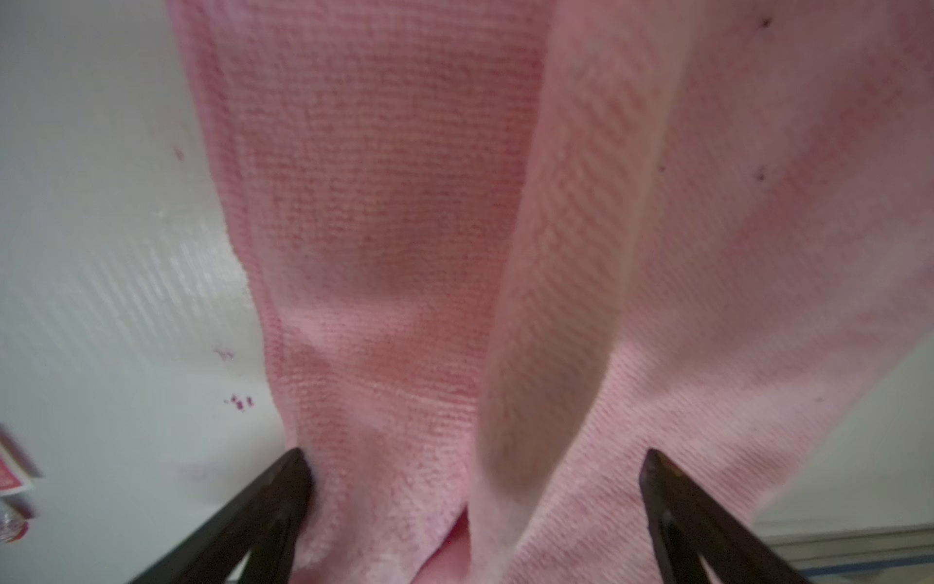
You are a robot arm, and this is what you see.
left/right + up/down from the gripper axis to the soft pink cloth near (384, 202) Left 1.9 cm; up 7.1 cm.
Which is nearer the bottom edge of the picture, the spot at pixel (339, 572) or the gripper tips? The spot at pixel (339, 572).
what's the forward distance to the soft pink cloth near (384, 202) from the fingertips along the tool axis 1.1 cm.
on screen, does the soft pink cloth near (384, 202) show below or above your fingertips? Above.
